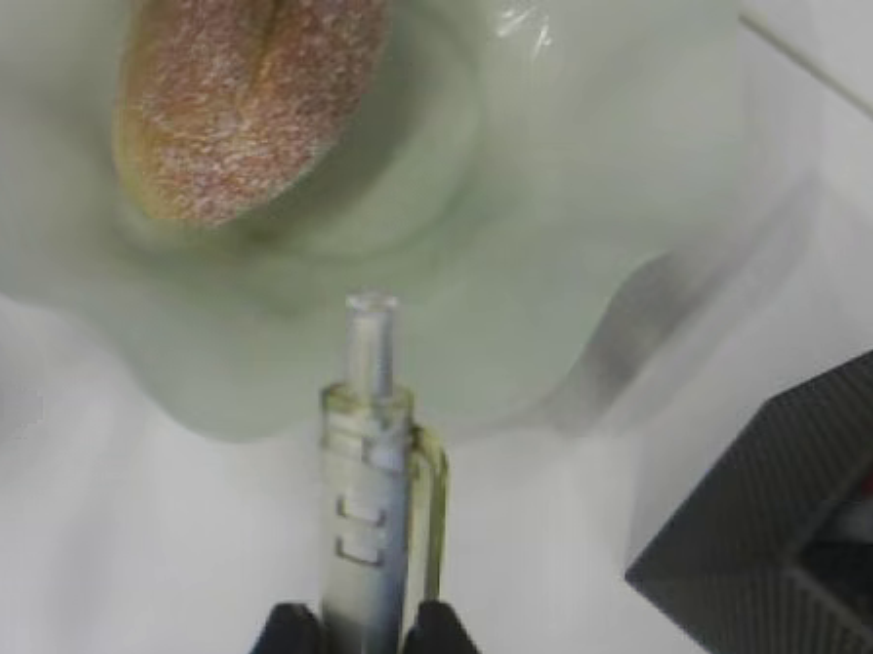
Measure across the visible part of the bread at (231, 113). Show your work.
Actual span ≈ 6.2 cm
Endpoints: (116, 113), (350, 113)
Apparent span = 350 − 116 = 234 px
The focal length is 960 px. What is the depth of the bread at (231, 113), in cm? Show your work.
Distance from the camera = focal length × actual span / apparent span = 960 × 6.2 / 234 = 25.4 cm
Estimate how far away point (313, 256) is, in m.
0.291
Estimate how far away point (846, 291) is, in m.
0.292
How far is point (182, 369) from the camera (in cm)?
23.9
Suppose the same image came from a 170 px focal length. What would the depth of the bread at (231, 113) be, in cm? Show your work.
Distance from the camera = focal length × actual span / apparent span = 170 × 6.2 / 234 = 4.5 cm
